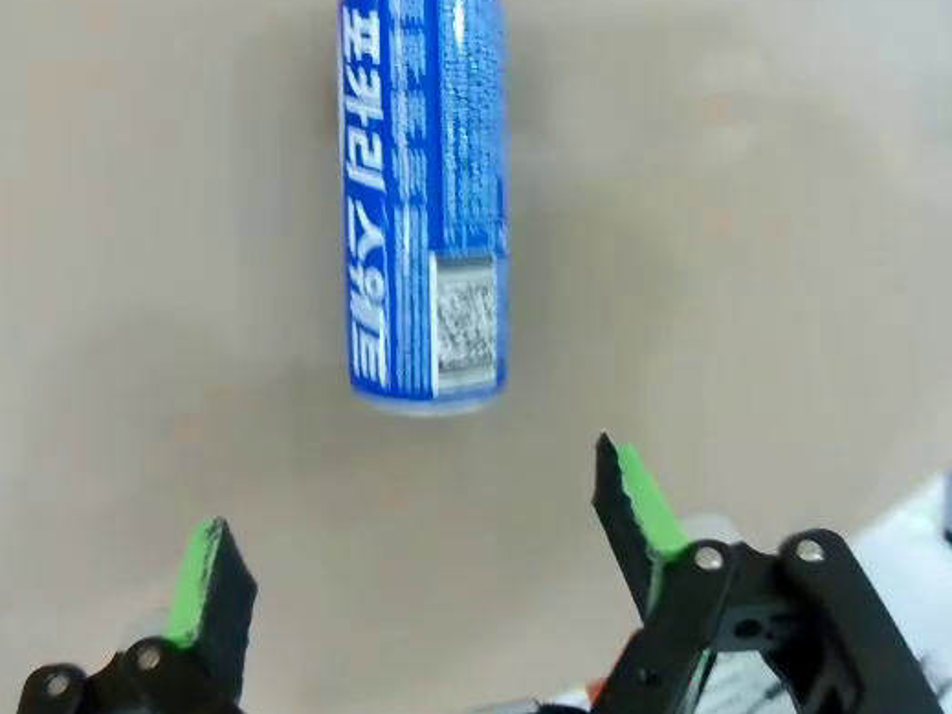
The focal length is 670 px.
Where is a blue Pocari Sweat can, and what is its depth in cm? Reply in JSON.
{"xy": [422, 46], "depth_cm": 17.5}
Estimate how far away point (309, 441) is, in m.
0.25
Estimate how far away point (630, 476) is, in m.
0.12
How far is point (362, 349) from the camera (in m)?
0.20
